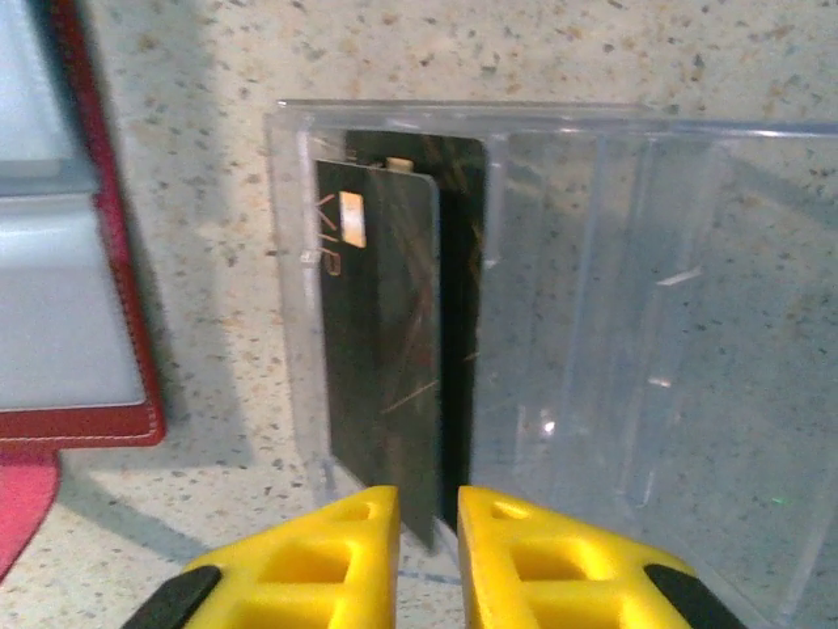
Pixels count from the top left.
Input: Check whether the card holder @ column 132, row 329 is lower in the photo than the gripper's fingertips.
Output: No.
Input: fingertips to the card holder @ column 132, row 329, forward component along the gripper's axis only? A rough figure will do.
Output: 6 cm.
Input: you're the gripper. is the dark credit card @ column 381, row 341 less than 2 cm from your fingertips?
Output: No.
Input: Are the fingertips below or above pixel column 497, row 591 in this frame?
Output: Above.
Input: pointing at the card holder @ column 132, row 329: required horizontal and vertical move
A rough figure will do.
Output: Left: 8 cm, up: 1 cm.
